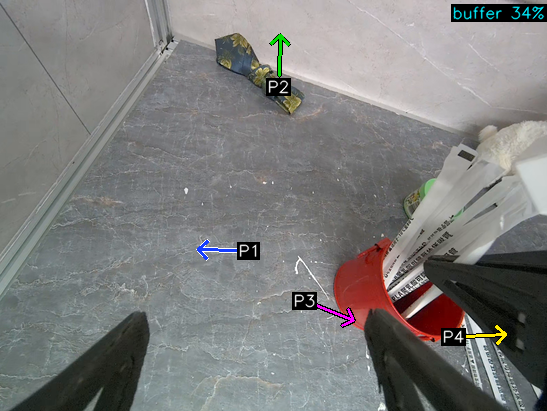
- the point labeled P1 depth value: 33 cm
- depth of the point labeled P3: 32 cm
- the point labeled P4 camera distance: 16 cm
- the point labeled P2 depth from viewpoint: 47 cm
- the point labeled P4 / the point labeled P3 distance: 18 cm
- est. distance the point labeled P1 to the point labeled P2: 44 cm
